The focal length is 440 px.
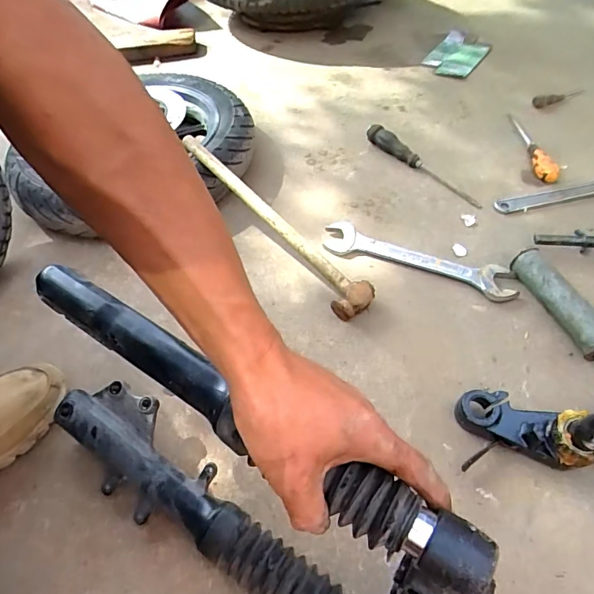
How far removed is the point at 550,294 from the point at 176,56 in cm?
121.5

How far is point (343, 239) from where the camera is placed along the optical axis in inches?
26.89

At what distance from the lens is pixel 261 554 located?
0.391 meters

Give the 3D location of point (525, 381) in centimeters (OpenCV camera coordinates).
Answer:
(27.6, 10.2, 53.4)

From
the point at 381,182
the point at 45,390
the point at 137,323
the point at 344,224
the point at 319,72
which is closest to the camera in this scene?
the point at 137,323

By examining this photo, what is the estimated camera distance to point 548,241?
0.645 m

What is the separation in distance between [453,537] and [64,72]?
336mm

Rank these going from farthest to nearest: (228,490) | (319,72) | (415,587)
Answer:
(319,72)
(228,490)
(415,587)

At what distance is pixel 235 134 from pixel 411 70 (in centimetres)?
50.8

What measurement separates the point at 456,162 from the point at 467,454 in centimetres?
52.2

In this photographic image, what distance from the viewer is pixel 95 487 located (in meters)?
0.485

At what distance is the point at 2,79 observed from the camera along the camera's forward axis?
0.222 m

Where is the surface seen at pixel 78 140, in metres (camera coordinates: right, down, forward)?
(-0.116, -0.083, 0.235)

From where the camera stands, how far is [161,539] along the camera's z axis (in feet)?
1.473

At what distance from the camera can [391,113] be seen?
0.913 meters

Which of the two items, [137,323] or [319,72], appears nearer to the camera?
[137,323]

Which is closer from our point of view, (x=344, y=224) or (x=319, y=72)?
(x=344, y=224)

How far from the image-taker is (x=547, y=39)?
1.016m

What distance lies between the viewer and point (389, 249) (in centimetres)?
66.4

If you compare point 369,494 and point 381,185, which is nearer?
point 369,494

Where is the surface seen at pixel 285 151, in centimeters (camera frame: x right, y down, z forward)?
(-2.2, -28.1, 85.5)

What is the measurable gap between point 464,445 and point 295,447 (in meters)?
0.311

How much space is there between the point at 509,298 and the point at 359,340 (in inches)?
8.51
